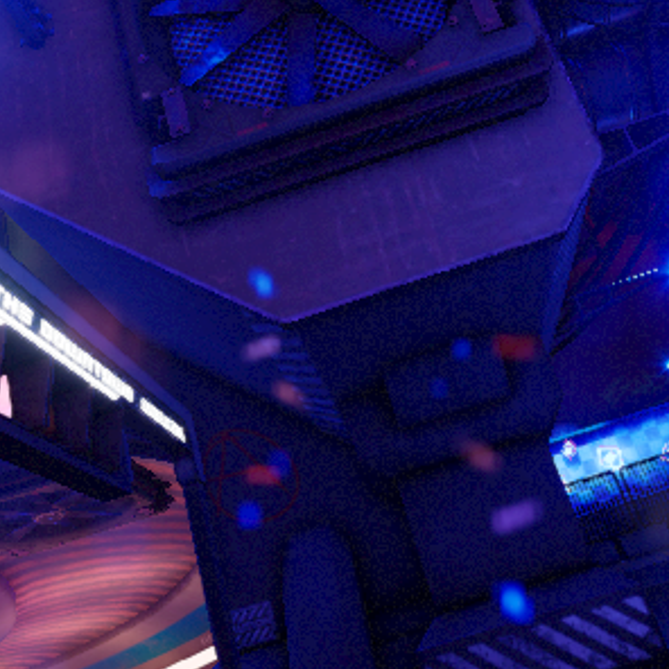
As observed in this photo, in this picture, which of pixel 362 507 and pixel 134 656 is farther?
pixel 134 656

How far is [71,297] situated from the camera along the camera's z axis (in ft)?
48.3

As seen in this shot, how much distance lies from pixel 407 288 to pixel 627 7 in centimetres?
628

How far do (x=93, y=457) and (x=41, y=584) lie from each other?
29.6 metres

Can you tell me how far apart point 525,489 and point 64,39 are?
334 inches

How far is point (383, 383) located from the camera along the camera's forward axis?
1008 centimetres

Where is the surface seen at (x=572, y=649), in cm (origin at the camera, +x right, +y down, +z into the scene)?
(292, 386, 828)

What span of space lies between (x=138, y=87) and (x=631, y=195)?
80.0 feet

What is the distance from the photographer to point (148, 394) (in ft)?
26.4

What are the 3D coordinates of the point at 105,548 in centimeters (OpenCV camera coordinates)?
(-964, 916, 3024)

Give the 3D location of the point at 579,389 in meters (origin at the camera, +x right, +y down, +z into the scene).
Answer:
(9.70, 2.28, 27.93)

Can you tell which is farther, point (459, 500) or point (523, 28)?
point (459, 500)

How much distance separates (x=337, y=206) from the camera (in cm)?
830

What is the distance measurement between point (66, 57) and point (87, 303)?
221 inches

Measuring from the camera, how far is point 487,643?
849 cm

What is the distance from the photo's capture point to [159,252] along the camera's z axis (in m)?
8.48

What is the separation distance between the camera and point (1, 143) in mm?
9607

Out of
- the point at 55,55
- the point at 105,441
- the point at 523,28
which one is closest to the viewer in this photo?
the point at 105,441

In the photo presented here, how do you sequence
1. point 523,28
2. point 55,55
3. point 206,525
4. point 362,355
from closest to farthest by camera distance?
point 523,28
point 206,525
point 362,355
point 55,55

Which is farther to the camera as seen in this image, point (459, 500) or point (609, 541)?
point (609, 541)

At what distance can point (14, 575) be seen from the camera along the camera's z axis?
1131 inches

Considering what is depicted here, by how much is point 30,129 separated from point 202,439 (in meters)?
5.68

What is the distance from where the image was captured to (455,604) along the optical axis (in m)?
9.00
